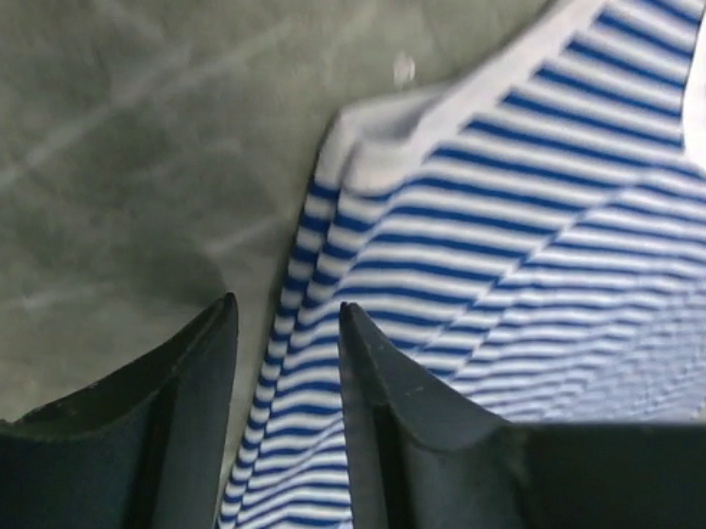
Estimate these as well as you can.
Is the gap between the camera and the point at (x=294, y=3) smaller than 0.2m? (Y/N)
Y
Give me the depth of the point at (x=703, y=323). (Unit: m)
0.347m
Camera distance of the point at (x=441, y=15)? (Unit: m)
0.135m
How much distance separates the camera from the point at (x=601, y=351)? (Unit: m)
0.295m
